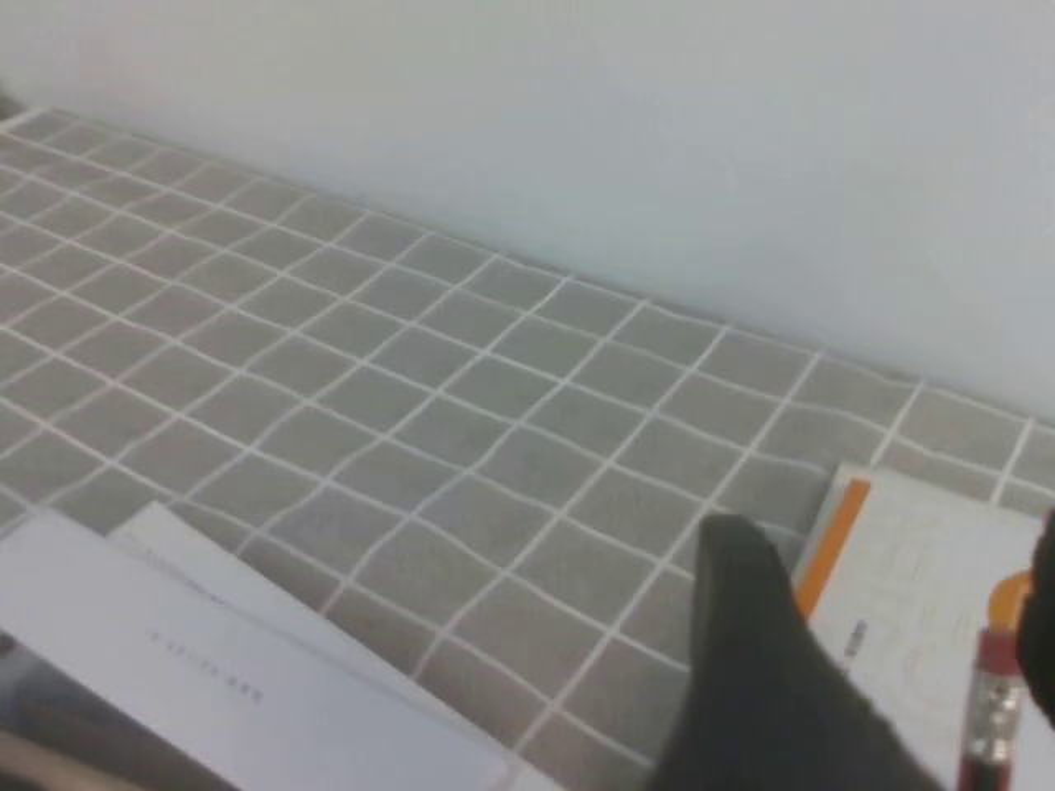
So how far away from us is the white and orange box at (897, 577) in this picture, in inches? 14.1
